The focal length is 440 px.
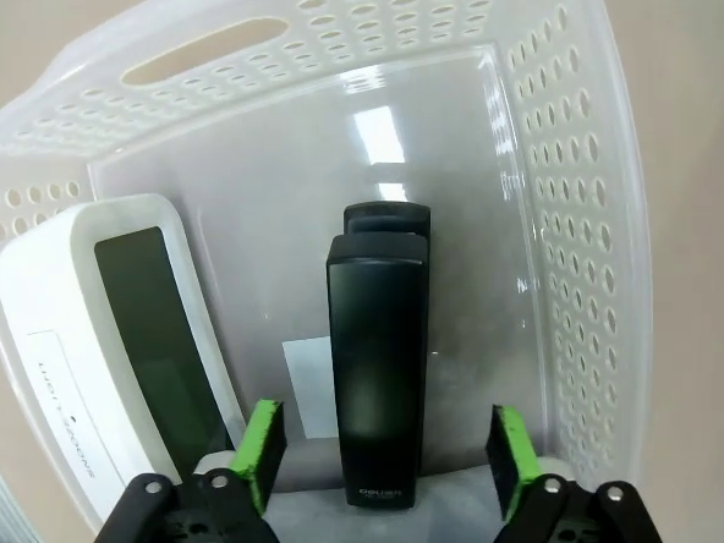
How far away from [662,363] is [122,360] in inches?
8.91

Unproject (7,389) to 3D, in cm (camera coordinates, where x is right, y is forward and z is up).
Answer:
(-24.2, 22.5, -7.9)

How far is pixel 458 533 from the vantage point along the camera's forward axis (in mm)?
153

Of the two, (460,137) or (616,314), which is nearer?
(616,314)

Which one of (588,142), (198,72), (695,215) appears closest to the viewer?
(588,142)

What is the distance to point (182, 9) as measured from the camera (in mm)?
92

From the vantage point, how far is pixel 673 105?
0.488 feet

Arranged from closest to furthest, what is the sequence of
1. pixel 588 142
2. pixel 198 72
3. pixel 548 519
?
pixel 548 519 → pixel 588 142 → pixel 198 72

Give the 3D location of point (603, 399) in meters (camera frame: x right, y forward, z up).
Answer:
(0.077, 0.122, -0.040)

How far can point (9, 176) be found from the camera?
13.1cm

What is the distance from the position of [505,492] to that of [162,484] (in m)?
0.092

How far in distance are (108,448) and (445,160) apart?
0.164 meters

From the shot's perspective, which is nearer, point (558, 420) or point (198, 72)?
point (198, 72)

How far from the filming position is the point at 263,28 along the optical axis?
0.162m

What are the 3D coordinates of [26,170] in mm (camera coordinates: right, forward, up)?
(-136, 140, 42)

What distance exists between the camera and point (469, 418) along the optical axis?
188mm

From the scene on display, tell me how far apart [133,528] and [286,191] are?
0.135 meters

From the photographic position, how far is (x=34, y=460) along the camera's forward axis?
0.237 meters

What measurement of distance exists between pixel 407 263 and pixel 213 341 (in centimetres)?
11.1

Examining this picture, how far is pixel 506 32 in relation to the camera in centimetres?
13.3

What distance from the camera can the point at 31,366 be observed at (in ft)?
0.416

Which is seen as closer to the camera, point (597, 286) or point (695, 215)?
point (597, 286)

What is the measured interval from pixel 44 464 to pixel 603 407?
1.106ft
